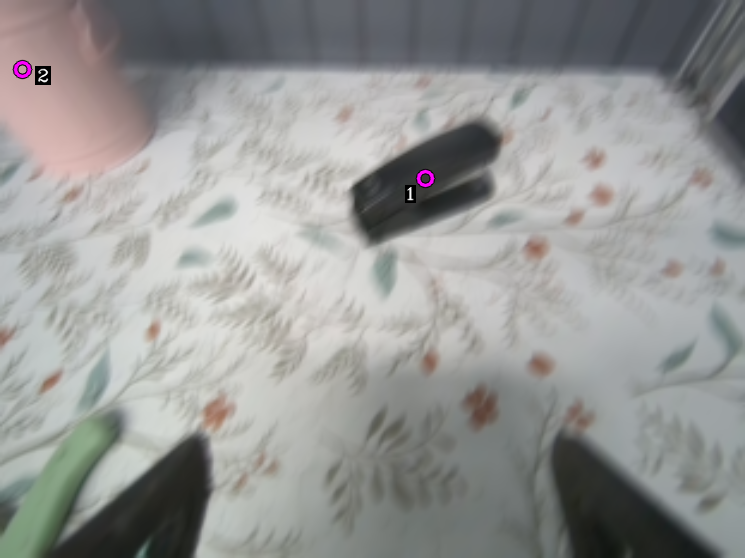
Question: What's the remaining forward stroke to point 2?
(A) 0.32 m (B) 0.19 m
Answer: (B) 0.19 m

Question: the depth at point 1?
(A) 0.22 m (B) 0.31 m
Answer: (A) 0.22 m

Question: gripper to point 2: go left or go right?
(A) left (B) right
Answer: (A) left

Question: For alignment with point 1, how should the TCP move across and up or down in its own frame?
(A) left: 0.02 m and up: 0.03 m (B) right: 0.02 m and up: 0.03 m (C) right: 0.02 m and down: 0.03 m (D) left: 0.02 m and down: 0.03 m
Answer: (B) right: 0.02 m and up: 0.03 m

